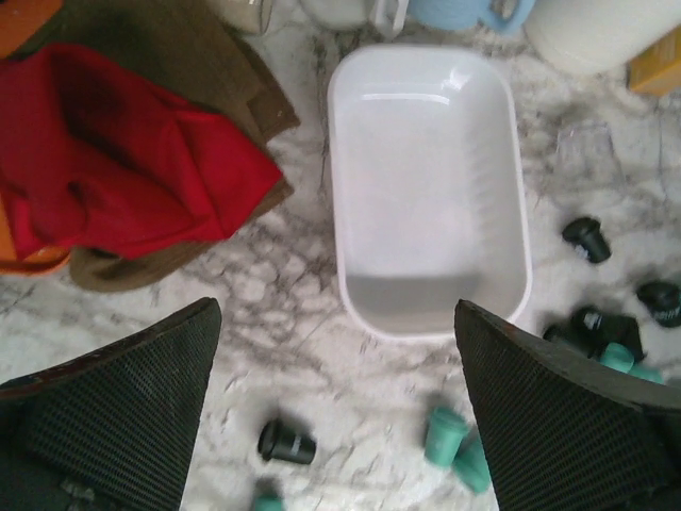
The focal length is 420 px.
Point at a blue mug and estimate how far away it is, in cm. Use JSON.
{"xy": [448, 15], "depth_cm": 39.9}
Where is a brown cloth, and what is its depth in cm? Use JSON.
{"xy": [171, 42], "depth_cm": 34.5}
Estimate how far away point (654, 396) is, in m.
0.067
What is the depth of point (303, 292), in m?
0.381
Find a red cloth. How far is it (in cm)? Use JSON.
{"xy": [114, 165], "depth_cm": 25.0}
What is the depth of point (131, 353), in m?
0.092
